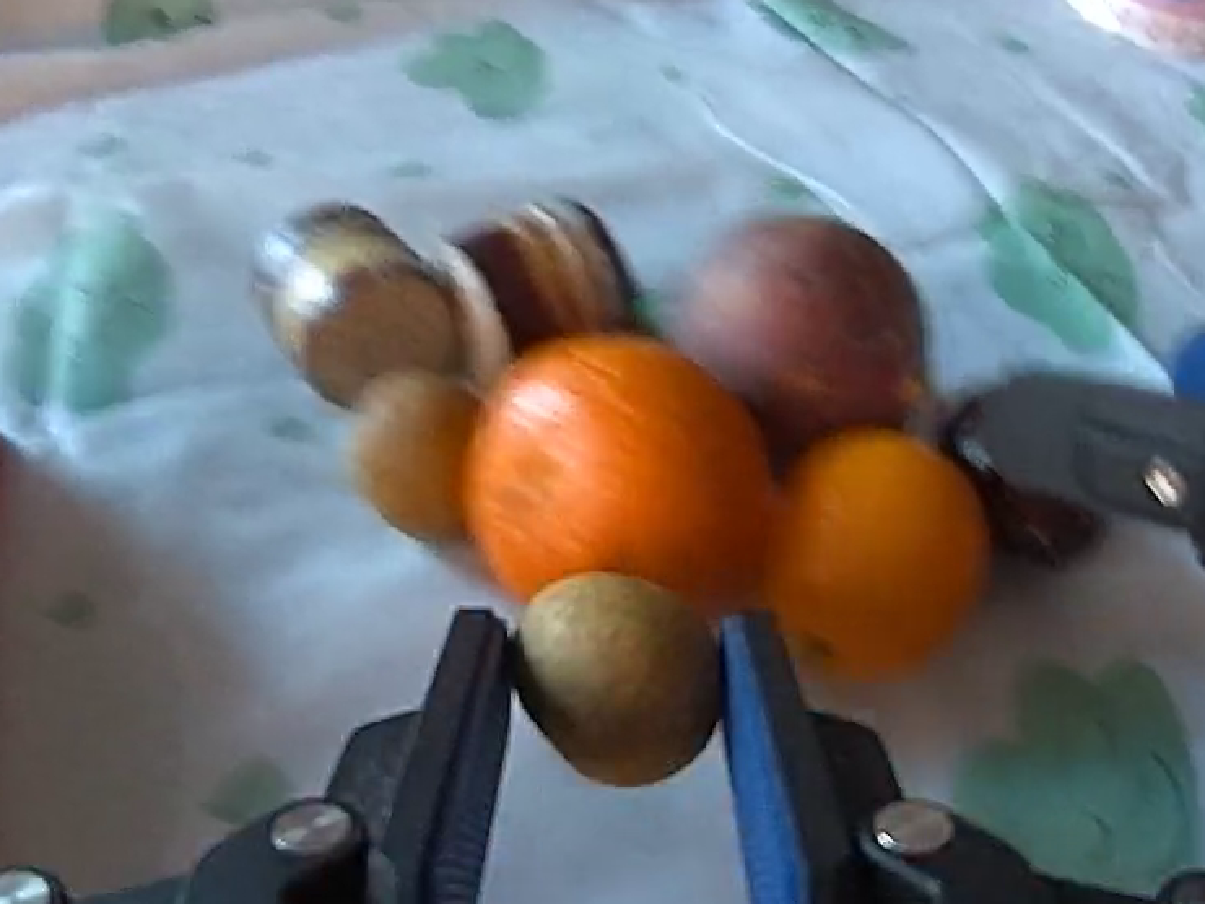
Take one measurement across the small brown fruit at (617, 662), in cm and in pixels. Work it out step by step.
Physical span ≈ 2.5 cm
Edges: (617, 576), (617, 786)
Apparent span = 786 − 576 = 210 px
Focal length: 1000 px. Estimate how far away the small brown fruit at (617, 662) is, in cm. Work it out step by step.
Distance = focal length × physical span / apparent span = 1000 × 2.5 / 210 = 11.9 cm
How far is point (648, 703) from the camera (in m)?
0.108
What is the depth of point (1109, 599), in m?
0.164
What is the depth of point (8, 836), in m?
0.124
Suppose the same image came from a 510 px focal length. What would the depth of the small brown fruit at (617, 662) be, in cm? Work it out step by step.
Distance = focal length × physical span / apparent span = 510 × 2.5 / 210 = 6.1 cm
